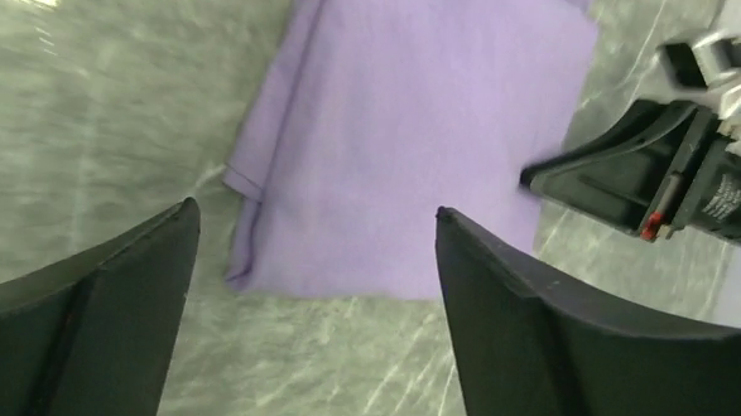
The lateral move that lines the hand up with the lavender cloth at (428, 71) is 0.06m to the right.
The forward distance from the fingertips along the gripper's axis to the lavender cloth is 0.15m.
